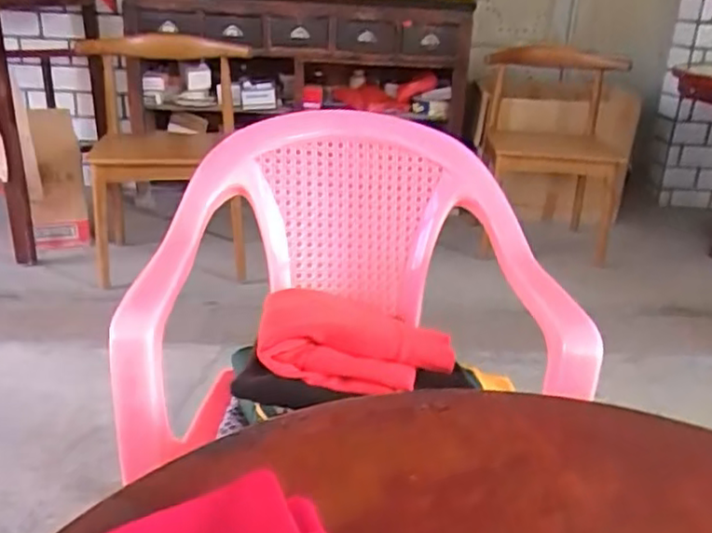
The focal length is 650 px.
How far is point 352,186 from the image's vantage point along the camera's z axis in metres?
0.991

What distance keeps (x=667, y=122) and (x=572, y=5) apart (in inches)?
23.61

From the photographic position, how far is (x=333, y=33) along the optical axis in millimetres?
2240

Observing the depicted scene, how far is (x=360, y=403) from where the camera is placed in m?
0.637

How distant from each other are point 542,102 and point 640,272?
2.291 ft

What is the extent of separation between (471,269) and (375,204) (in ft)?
4.132

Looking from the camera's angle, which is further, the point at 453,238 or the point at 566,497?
the point at 453,238

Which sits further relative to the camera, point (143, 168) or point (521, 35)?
point (521, 35)

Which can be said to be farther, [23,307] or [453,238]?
[453,238]

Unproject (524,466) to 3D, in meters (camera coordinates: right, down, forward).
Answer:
(0.144, 0.171, 0.556)

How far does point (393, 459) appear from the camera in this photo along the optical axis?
55.3 centimetres

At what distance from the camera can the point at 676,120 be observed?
2510 millimetres

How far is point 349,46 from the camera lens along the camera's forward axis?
231.9cm

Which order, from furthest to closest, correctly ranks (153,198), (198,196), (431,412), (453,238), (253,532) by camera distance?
(153,198), (453,238), (198,196), (431,412), (253,532)

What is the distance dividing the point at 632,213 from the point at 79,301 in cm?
201.6

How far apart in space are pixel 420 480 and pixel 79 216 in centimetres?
185.5

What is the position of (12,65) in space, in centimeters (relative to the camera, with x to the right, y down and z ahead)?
(-129.9, -75.9, 246.7)

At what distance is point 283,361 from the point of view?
0.766 m

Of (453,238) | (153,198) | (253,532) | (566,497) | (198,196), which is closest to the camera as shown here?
(253,532)

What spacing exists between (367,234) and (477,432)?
1.518ft

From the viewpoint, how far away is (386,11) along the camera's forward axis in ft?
7.138

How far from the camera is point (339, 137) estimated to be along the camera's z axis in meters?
0.980

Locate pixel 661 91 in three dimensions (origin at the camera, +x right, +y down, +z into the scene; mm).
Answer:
(1191, -682, 2545)
